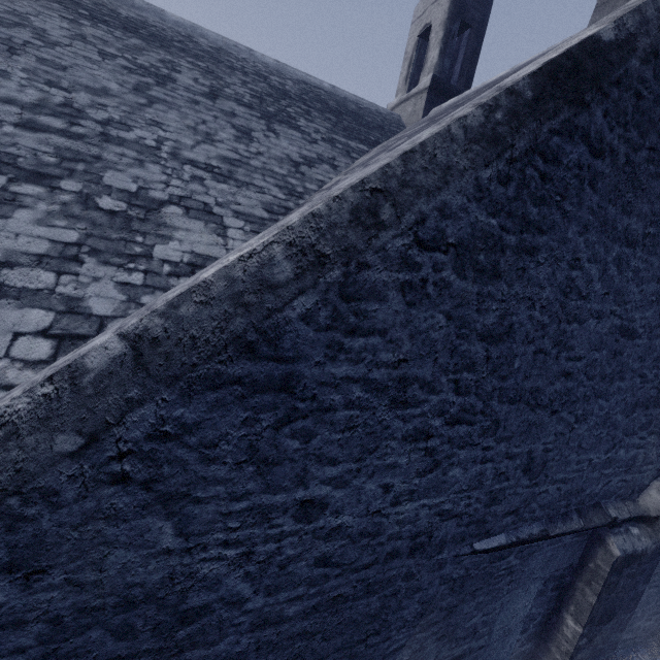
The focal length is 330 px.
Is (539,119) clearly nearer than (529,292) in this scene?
Yes

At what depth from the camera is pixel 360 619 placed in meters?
2.66

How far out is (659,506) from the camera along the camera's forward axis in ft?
13.9

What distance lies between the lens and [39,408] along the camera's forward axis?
140 cm

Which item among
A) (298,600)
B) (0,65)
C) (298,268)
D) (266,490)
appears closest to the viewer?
(298,268)

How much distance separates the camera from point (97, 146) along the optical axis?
3.80 meters

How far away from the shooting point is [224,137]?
488 centimetres

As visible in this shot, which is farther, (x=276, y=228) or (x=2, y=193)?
(x=2, y=193)

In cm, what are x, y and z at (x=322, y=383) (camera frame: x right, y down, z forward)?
(-4, 30, 189)

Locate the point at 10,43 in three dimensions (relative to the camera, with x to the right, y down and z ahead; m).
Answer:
(-4.01, -3.59, 4.14)

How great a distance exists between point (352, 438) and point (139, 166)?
3.99 metres

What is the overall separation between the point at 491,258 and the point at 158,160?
13.3ft

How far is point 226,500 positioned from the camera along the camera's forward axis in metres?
1.83

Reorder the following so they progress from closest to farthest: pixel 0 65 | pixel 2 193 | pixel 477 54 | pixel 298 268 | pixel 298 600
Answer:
pixel 298 268, pixel 298 600, pixel 2 193, pixel 0 65, pixel 477 54

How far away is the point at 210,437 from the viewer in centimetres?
169

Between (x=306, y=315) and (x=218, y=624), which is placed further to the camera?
(x=218, y=624)

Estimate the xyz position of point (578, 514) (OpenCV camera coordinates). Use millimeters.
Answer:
(2868, 2129, 3816)

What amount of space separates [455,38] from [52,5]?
787 centimetres

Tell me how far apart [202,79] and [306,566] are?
6.98m

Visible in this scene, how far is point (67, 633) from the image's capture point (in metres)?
1.66

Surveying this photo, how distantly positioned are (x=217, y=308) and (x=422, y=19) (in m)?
10.7

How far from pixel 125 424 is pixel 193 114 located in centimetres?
504

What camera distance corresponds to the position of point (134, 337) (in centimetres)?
150
